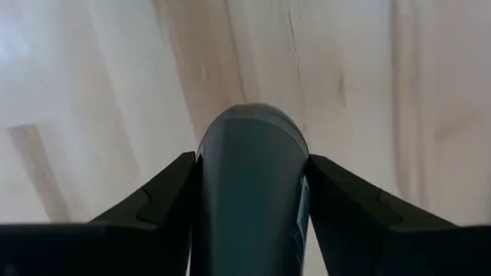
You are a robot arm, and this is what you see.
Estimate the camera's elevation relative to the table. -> 16.0 centimeters
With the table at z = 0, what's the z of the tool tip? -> 6.2 centimeters
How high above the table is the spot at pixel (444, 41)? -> 0.0 centimeters
